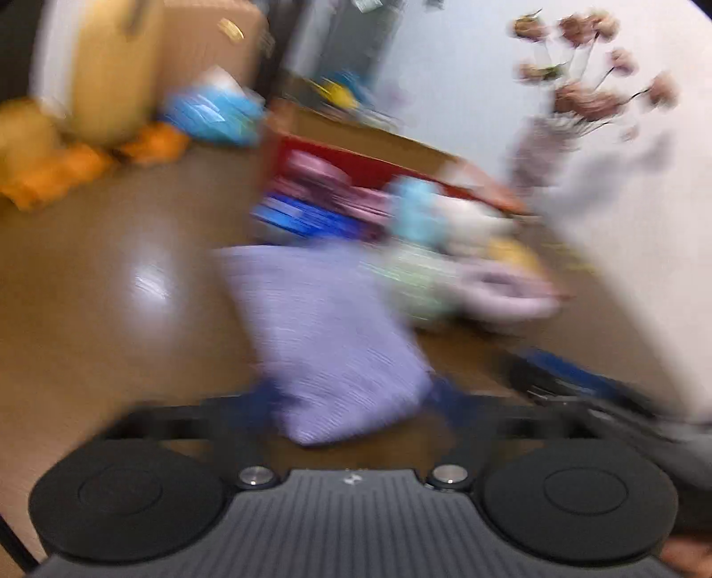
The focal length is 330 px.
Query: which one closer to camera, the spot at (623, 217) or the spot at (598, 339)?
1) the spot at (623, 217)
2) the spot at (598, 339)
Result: 2
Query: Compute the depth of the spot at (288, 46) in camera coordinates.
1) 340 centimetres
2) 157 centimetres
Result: 1
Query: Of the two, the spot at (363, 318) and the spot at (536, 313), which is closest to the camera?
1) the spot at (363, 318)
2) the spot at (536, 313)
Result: 1
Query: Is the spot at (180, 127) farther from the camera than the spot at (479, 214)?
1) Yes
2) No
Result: 1
